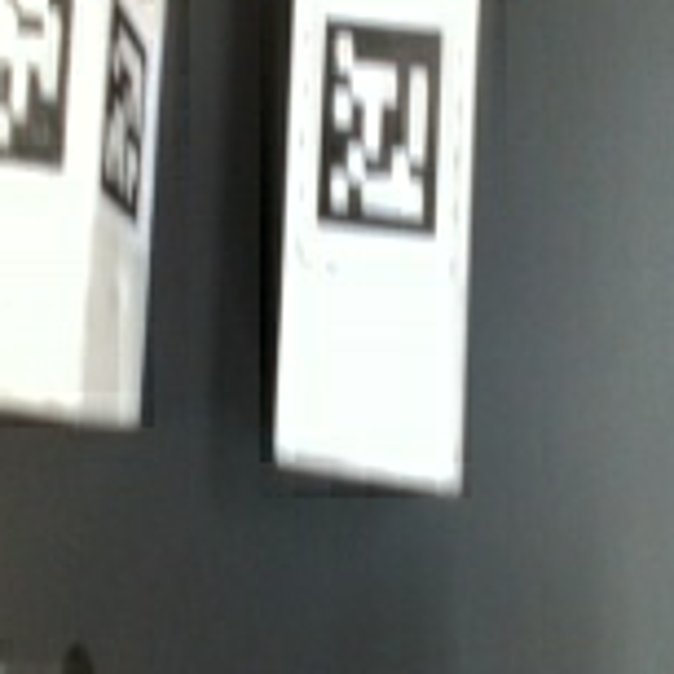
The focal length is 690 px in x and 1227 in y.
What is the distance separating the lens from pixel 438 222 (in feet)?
0.373

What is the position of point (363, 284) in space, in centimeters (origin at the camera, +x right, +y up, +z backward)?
(0.4, 0.5, -11.4)

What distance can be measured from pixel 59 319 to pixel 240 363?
3.8 centimetres

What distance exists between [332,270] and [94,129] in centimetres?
4.3

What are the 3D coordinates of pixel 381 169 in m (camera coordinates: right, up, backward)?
(0.007, 0.016, -0.115)

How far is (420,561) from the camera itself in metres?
0.141

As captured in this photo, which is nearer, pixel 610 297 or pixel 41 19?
pixel 41 19

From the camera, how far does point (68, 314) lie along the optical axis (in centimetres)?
11.6

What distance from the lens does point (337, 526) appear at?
0.142m

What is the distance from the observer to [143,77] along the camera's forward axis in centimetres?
13.7

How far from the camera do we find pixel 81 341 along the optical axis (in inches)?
4.58

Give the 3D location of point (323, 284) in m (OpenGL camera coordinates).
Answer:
(-0.002, 0.005, -0.114)

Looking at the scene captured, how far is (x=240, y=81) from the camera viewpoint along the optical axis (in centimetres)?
14.7

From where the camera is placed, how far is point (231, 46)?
14.7cm

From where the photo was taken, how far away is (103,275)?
12.3 cm

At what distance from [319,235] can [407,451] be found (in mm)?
25

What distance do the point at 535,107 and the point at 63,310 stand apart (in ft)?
0.311

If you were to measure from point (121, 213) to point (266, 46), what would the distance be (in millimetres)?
37

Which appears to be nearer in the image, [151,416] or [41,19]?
[41,19]

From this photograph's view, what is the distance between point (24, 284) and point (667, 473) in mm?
123
